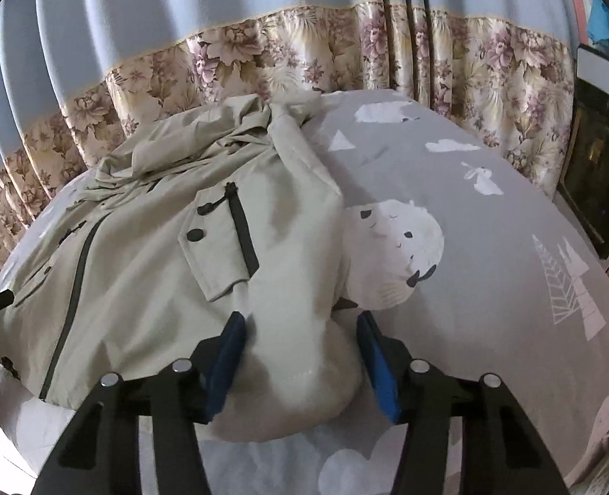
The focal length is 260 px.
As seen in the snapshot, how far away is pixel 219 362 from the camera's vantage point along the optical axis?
81mm

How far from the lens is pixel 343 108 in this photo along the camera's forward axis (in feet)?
1.34

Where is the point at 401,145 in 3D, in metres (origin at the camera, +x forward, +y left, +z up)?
(0.279, -0.117, 0.122)

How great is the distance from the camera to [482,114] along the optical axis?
0.54 metres

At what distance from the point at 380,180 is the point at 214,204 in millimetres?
157

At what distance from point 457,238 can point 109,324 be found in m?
0.26

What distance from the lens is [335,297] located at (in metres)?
0.15

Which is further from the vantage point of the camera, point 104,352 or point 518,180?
point 518,180

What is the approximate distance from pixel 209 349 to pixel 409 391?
0.07m

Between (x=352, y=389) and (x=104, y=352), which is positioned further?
(x=104, y=352)

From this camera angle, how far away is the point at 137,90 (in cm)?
52.1

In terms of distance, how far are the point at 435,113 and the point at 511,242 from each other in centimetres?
31.4

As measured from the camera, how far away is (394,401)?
65 mm

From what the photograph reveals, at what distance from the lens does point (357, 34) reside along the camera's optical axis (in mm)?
502

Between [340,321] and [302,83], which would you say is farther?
[302,83]

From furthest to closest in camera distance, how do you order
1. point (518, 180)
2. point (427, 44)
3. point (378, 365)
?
point (427, 44) > point (518, 180) > point (378, 365)

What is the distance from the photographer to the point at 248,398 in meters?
0.09

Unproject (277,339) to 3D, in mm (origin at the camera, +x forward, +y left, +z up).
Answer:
(102, 11, -38)

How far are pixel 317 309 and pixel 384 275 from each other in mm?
70

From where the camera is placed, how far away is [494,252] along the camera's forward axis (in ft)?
0.50

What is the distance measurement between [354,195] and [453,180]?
104 millimetres

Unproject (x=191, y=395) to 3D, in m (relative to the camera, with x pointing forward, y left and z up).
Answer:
(0.065, 0.034, -0.045)

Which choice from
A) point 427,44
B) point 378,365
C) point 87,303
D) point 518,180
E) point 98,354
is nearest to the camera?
point 378,365
